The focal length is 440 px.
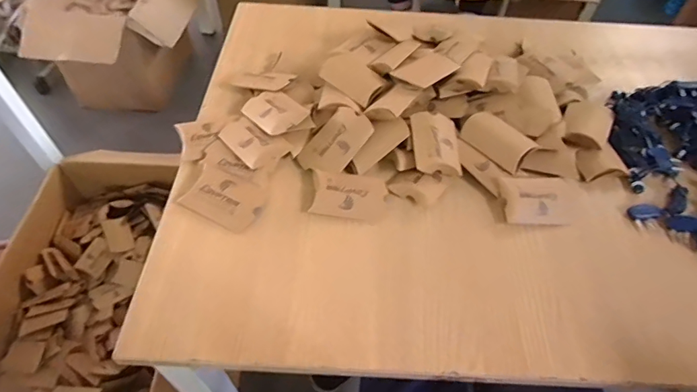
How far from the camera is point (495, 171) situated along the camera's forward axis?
520 millimetres

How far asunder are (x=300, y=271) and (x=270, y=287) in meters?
0.033

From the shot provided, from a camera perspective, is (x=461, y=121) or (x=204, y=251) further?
(x=461, y=121)

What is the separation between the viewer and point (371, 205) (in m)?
0.497

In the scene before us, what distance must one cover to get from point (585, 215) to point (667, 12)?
246.3 cm

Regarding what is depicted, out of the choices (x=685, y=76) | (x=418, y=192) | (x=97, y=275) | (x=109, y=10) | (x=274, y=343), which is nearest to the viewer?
(x=274, y=343)

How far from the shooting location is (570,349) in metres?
0.416

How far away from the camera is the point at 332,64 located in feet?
1.911

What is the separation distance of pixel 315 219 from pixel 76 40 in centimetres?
128.3

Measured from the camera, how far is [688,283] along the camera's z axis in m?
0.464

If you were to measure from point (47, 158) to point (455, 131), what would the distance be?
3.196 feet

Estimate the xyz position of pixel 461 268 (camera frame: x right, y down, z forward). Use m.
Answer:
(0.119, 0.076, 0.463)

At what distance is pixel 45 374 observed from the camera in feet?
2.759

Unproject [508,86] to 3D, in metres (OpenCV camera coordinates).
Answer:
(0.206, -0.141, 0.566)

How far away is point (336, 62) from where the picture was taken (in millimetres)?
587

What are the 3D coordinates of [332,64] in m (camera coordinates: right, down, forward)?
(-0.022, -0.174, 0.582)

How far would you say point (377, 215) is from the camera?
492 mm

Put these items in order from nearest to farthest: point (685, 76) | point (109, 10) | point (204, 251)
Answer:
point (204, 251) < point (685, 76) < point (109, 10)

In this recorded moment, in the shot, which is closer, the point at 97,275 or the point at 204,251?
the point at 204,251

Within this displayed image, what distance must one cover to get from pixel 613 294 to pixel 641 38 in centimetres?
48.1

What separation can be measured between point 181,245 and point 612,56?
26.79 inches

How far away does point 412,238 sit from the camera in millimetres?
481

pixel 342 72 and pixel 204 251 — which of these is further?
pixel 342 72
